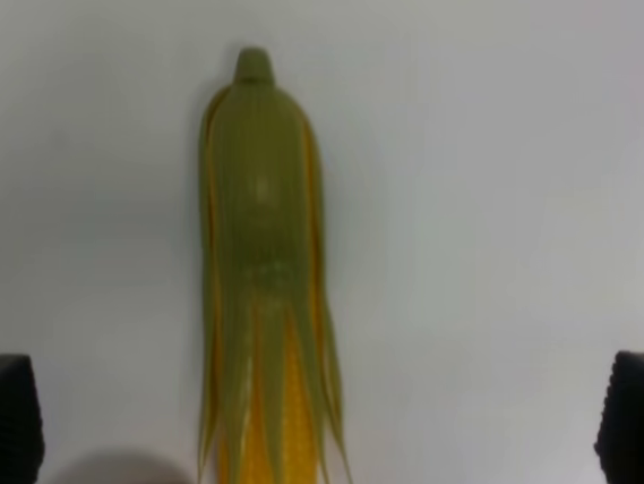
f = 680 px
Give the pixel coordinates of a corn cob.
=> <264, 286>
What distance is the point at <104, 82> from the camera at, in cm?
=> 29.9
